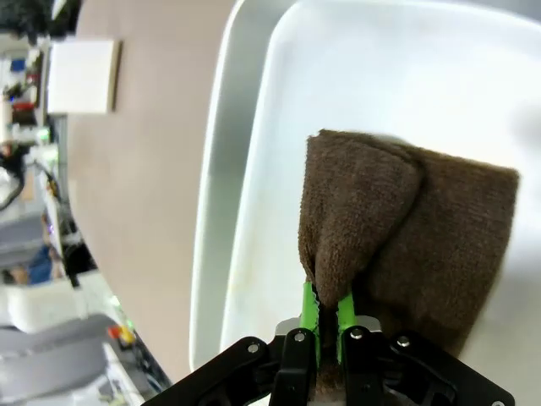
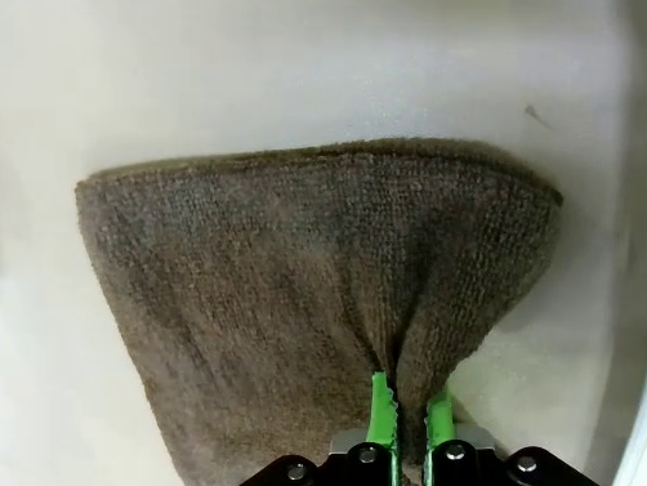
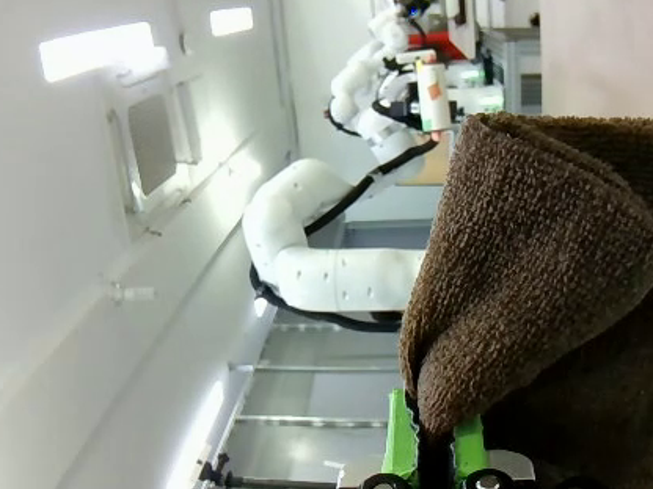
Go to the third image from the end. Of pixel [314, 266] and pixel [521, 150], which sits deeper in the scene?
Pixel [314, 266]
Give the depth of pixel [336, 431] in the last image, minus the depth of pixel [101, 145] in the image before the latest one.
3.641 m
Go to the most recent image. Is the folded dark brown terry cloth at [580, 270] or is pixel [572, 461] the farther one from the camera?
Pixel [572, 461]
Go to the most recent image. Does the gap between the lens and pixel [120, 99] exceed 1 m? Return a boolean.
True
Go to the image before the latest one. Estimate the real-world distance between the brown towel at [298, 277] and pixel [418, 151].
0.051 m
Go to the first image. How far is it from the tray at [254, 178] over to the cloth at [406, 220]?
0.108 m
